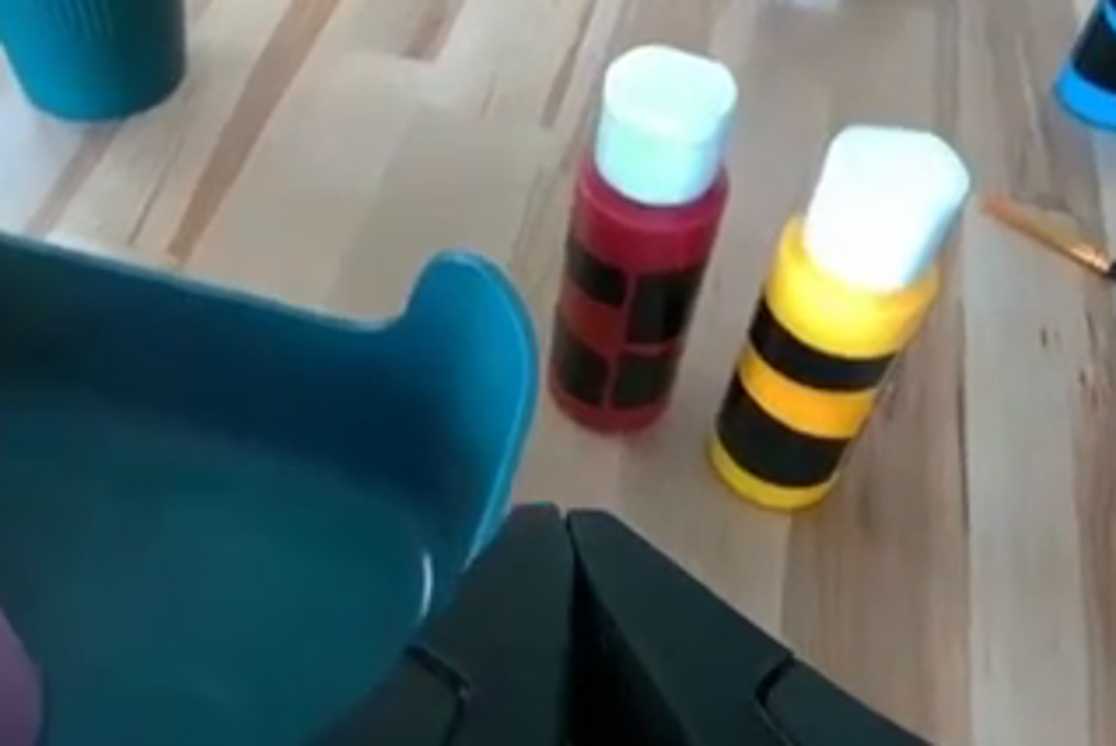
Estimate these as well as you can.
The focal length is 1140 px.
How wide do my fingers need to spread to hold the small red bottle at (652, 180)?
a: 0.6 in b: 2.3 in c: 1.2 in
c: 1.2 in
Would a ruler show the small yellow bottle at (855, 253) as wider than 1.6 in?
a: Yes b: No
b: No
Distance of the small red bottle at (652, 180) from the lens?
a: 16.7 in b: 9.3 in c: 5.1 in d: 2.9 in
b: 9.3 in
